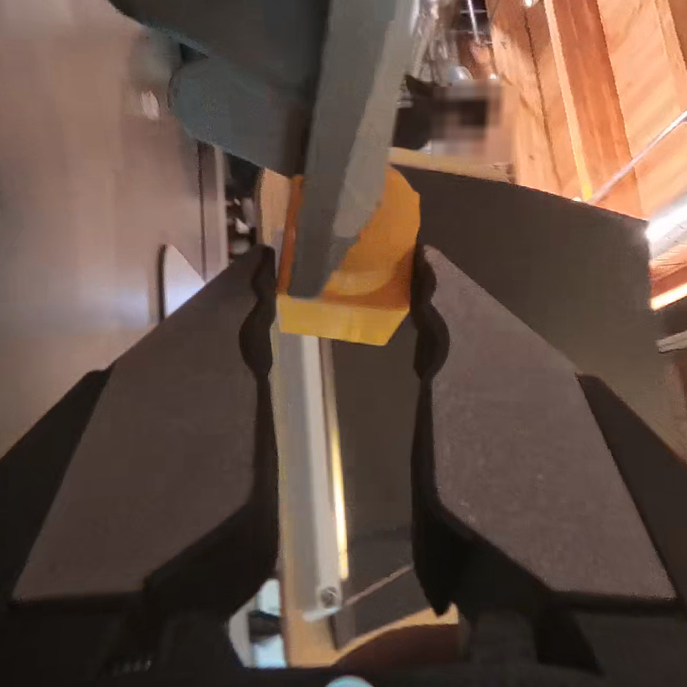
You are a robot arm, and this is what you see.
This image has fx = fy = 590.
Of point [123, 335] and point [353, 520], the more remote from the camera is point [353, 520].
Point [84, 558] appears at a camera distance of 68 mm.
Of point [87, 342] and point [683, 478], the more distant from the viewpoint is point [87, 342].
The picture puts point [21, 301] at a depth of 193 mm.
The range from the camera to point [424, 410] is 89 mm.
